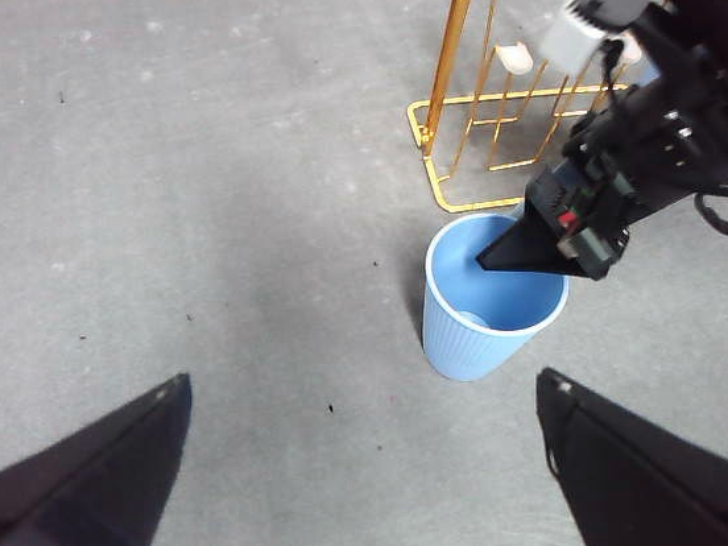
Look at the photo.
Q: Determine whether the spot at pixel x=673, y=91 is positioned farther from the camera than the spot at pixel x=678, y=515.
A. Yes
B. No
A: A
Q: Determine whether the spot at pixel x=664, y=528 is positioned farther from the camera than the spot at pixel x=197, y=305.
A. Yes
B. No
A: B
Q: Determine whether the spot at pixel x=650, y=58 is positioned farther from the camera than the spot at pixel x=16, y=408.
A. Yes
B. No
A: B
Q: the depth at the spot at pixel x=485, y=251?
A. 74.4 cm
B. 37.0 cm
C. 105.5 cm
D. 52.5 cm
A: B
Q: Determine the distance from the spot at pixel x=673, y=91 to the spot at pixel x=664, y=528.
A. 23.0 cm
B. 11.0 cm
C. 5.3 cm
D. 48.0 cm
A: A
